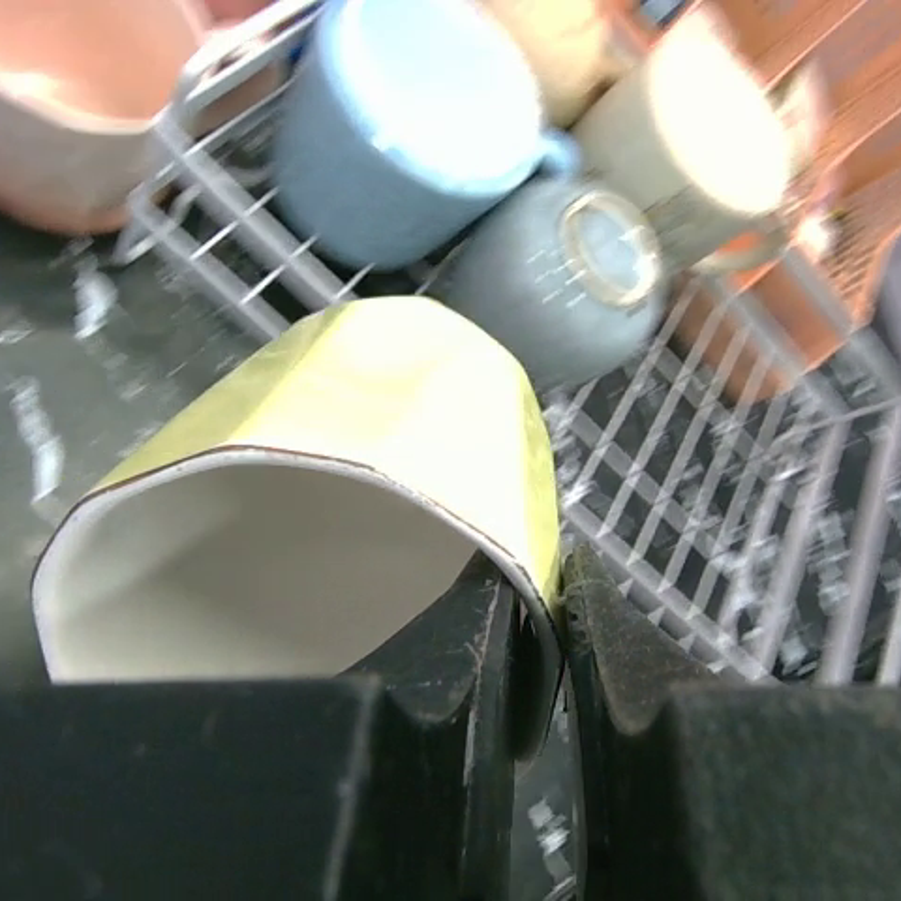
Does the cream mug @ (x=687, y=139) measure less than 76 millimetres from side to side?

no

For this image, determine the depth of the cream mug @ (x=687, y=139).

roughly 349 millimetres

